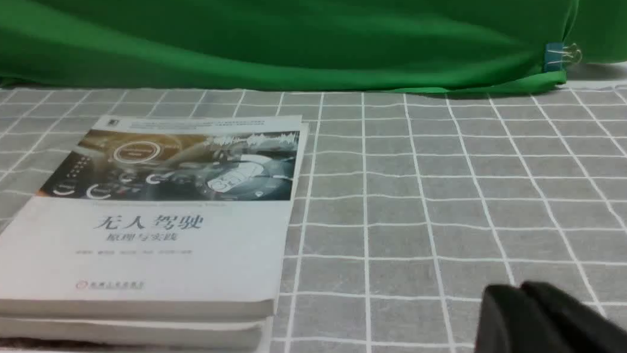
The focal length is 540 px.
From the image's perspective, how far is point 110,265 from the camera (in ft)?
1.113

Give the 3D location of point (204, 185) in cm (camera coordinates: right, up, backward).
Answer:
(-8.6, -0.7, -43.1)

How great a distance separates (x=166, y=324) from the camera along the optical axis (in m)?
0.302

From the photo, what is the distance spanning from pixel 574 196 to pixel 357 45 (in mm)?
286

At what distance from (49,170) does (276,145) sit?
20.4 cm

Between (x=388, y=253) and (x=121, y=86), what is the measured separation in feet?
1.356

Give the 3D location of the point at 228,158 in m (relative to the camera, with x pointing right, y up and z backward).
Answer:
(-0.073, 0.016, -0.469)

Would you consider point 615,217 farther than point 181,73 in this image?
No

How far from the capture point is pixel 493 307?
11.1cm

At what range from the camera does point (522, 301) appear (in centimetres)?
10.7

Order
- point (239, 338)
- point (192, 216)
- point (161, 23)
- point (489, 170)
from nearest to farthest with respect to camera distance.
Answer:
point (239, 338) → point (192, 216) → point (489, 170) → point (161, 23)

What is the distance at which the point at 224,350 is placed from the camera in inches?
11.99

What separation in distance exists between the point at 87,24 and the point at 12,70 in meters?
0.113

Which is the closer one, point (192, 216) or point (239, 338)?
point (239, 338)

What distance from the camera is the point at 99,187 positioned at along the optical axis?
16.75 inches

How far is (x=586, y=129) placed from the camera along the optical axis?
54.4cm

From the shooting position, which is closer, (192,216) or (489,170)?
(192,216)

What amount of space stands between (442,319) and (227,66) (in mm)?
411

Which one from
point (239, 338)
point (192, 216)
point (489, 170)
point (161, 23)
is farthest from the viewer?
point (161, 23)

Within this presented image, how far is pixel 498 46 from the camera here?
0.604 metres

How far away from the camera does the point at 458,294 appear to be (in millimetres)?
349

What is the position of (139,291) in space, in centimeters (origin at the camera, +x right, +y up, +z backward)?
(-10.2, -6.7, -31.6)

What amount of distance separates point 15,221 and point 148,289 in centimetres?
13.2
